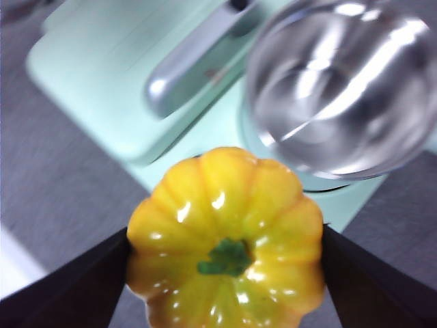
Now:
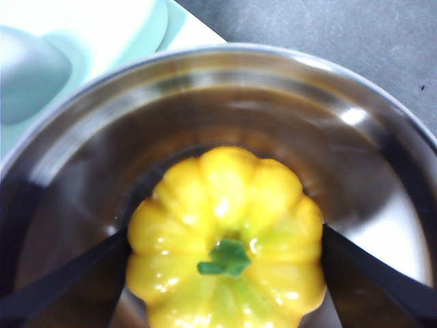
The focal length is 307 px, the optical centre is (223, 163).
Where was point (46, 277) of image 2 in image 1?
on the gripper
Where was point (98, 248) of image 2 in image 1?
on the gripper
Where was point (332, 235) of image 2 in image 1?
on the gripper
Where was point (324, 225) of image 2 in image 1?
on the gripper
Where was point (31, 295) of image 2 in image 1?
on the gripper
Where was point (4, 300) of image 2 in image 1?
on the gripper
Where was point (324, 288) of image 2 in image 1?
on the gripper
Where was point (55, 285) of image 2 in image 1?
on the gripper
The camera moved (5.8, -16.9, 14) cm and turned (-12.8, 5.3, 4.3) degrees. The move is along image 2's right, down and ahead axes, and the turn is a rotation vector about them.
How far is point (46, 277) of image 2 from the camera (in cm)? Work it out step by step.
Match in image 1: it moves with the camera, so can't triangulate
Estimated depth ≈ 8.3 cm
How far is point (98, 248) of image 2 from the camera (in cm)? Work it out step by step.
Match in image 1: it moves with the camera, so can't triangulate
Estimated depth ≈ 10.2 cm
